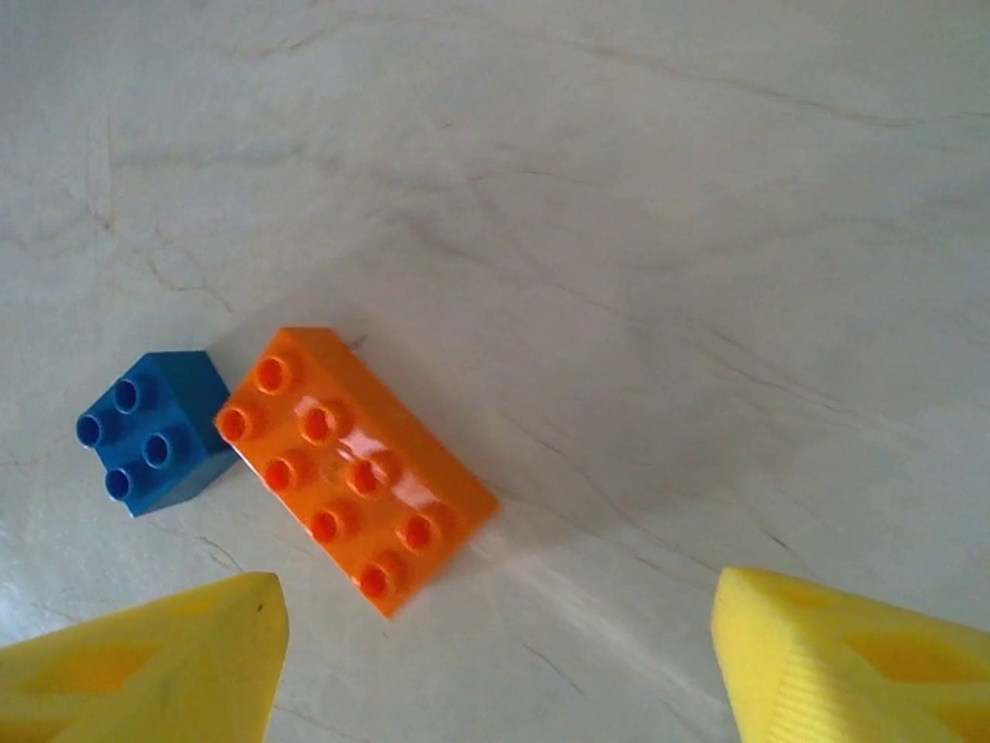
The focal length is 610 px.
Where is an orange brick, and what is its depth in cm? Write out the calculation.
Pixel: (359, 471)
Edges: (254, 367), (445, 563)
Span in pixels = √((445 − 254)² + (563 − 367)²) = 274 px
Actual span ≈ 6.1 cm
Depth = focal length × actual span ÷ span in pixels = 610 × 6.1 ÷ 274 = 13.6 cm
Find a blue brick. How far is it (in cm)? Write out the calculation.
Pixel: (157, 441)
Edges: (102, 462), (228, 393)
Span in pixels = √((228 − 102)² + (462 − 393)²) = 144 px
Actual span ≈ 3.6 cm
Depth = focal length × actual span ÷ span in pixels = 610 × 3.6 ÷ 144 = 15.2 cm
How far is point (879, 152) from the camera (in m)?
0.115
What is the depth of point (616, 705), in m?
0.138
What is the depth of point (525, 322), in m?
0.140
